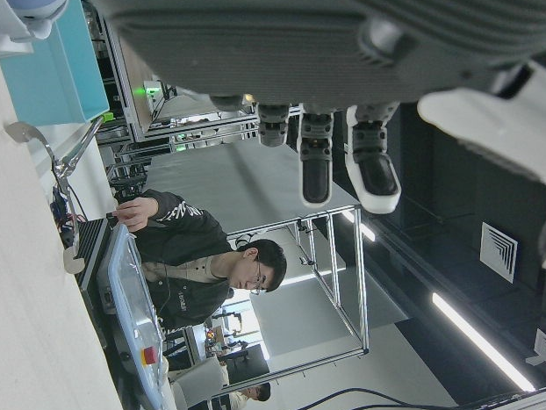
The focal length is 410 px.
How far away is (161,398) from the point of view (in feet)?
2.480

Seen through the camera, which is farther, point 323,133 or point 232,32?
point 323,133

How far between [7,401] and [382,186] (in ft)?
1.069

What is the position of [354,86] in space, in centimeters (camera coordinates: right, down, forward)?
(1.8, -2.6, 8.8)

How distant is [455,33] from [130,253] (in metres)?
0.803

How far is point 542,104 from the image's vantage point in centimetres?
9.3

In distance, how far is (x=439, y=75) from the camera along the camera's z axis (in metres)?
0.080

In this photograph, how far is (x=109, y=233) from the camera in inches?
30.54

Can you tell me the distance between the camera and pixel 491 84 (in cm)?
8.1

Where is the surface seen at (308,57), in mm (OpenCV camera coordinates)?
(7, -29, 80)

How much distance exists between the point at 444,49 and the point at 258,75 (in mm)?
37

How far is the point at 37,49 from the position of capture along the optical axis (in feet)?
1.863

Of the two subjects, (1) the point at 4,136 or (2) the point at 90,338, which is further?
(2) the point at 90,338

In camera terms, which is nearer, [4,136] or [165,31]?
[165,31]

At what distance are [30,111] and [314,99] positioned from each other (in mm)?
628

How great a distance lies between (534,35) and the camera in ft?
0.218

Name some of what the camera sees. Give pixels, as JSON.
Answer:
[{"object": "seated person", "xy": [200, 267]}]

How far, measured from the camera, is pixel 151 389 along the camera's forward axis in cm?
70.4
